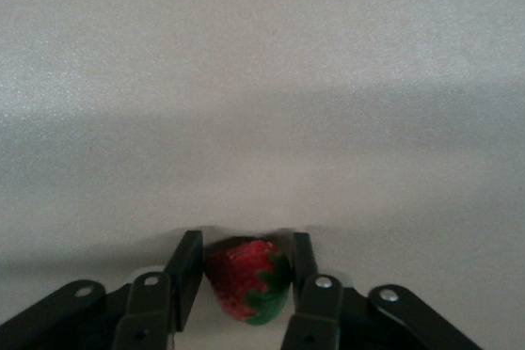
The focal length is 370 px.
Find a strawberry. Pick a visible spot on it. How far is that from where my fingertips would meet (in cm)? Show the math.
Where the fingertips would meet: pixel (246, 266), depth: about 16.4 cm
Strawberry: pixel (248, 274), depth: about 13.8 cm
Forward = object depth - fingertip depth = 13.8 - 16.4 = -2.6 cm
Right of the fingertips: about 0.3 cm
Down from the fingertips: about -0.7 cm
Total distance = sqrt(forward^2 + right^2 + down^2) = sqrt((-2.6)^2 + 0.3^2 + (-0.7)^2) = 2.7 cm
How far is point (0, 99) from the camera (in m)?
0.148
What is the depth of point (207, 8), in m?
0.150
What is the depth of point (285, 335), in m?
0.087
